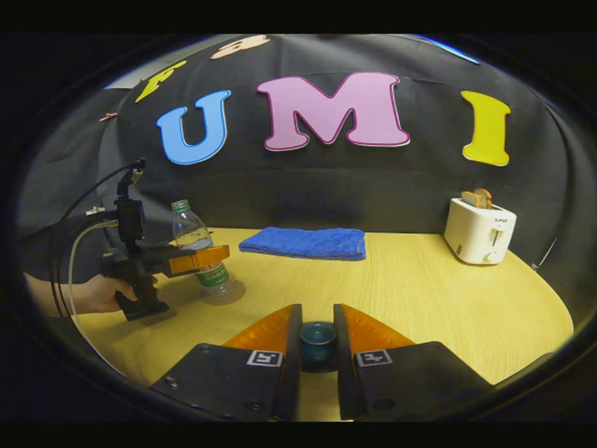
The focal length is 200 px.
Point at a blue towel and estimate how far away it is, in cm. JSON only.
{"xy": [336, 243], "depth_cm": 51.6}
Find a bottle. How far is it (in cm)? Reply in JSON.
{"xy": [190, 232], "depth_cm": 26.0}
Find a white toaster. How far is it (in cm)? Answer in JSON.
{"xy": [480, 227], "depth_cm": 33.8}
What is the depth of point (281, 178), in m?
0.562
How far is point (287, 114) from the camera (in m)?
0.448
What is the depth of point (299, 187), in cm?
57.1
